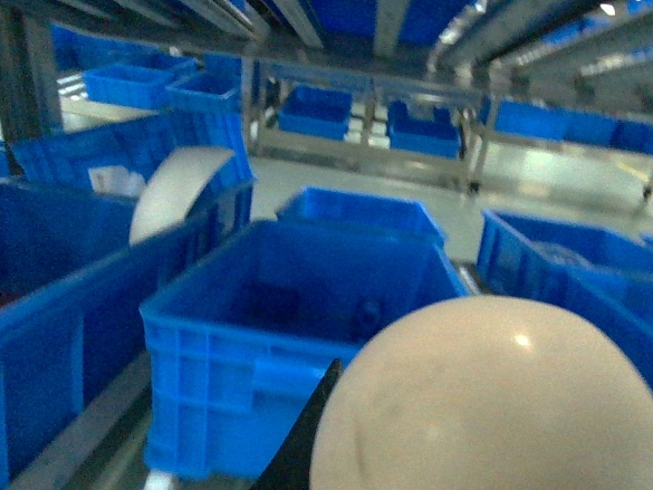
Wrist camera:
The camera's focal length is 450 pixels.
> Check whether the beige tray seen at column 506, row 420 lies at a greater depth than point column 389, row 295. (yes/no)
No.
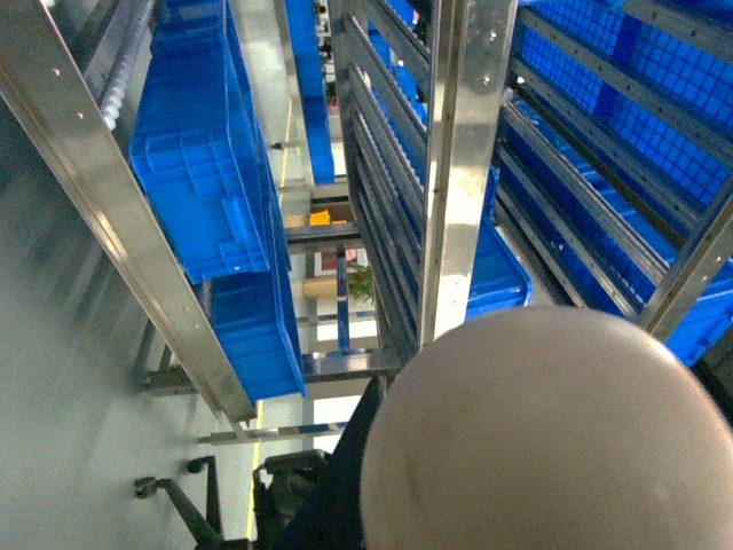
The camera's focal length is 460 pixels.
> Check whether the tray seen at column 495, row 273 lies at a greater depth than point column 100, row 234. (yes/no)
Yes.
